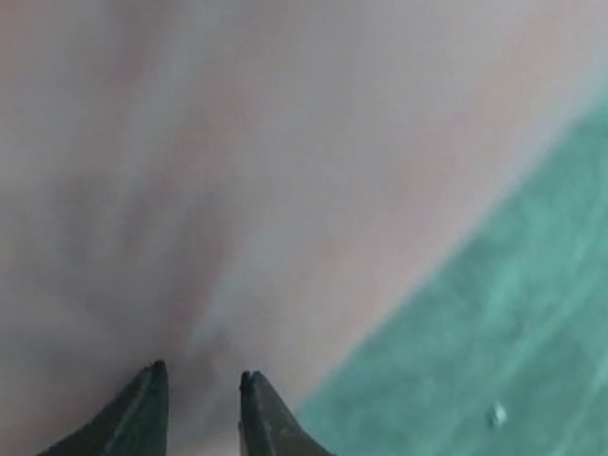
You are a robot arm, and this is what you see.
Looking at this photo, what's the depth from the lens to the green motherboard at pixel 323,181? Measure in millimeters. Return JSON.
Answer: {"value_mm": null}
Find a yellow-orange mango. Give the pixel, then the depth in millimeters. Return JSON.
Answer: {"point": null, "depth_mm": null}
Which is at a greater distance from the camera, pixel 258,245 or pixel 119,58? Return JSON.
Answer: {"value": "pixel 258,245"}
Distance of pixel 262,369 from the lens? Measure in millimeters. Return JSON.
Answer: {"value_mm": 168}
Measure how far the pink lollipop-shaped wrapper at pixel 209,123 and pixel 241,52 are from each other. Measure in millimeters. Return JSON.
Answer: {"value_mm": null}
